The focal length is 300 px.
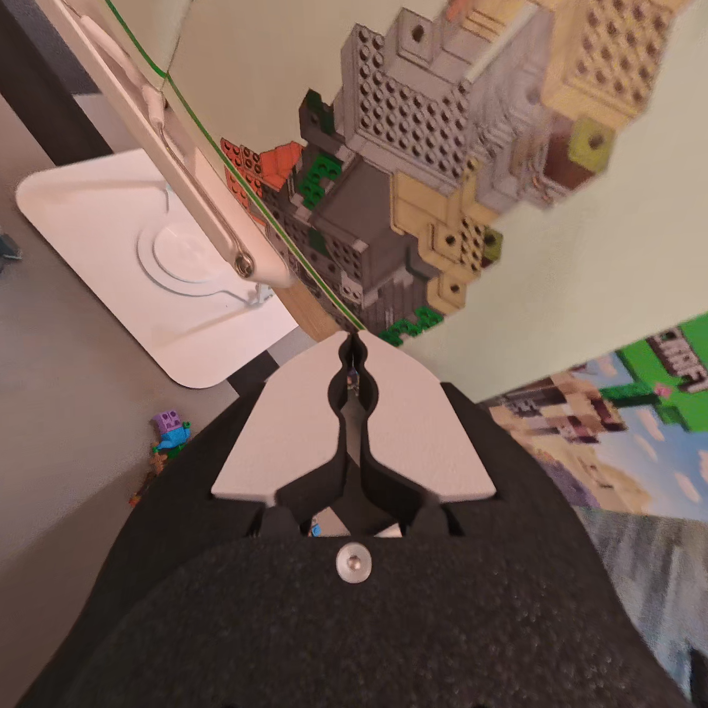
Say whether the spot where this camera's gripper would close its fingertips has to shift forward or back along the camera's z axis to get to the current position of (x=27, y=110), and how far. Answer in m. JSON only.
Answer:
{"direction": "forward", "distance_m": 0.114}

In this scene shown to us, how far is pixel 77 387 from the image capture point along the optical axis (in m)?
0.229

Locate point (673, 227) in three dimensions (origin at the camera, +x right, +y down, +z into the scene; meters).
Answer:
(0.083, -0.033, 0.077)

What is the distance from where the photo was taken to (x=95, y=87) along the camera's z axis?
289mm

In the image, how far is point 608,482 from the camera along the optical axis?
0.635 feet

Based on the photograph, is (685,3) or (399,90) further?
(399,90)

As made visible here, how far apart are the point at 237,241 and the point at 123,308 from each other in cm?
18.8

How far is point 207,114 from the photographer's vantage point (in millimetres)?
122

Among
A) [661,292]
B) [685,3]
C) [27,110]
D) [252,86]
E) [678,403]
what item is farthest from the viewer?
[27,110]

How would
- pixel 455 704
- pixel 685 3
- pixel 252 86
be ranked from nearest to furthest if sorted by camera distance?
pixel 455 704, pixel 685 3, pixel 252 86

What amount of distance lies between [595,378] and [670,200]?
4.47 inches

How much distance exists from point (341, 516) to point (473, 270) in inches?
10.75

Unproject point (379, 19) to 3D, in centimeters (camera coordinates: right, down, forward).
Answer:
(0.7, -9.5, 8.5)

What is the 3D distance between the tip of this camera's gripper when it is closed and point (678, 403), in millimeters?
161

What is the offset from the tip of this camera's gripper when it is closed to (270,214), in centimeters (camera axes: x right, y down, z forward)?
(-3.7, -5.3, -1.4)

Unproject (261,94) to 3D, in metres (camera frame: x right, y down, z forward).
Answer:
(-0.034, -0.095, 0.109)

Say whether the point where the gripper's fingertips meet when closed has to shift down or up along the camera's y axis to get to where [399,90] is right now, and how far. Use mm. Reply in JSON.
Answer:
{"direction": "up", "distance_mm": 71}

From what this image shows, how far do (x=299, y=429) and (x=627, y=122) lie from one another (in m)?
0.112

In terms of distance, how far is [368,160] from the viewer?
0.339ft

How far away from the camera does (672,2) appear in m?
0.062

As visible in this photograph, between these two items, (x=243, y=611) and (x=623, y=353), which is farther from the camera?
(x=623, y=353)

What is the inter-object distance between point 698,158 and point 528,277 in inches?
1.66

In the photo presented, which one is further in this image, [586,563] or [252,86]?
[252,86]

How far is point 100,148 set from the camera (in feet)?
0.910

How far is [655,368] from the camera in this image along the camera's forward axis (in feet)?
0.467

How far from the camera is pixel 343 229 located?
0.119 metres

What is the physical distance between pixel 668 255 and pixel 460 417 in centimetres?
7.1
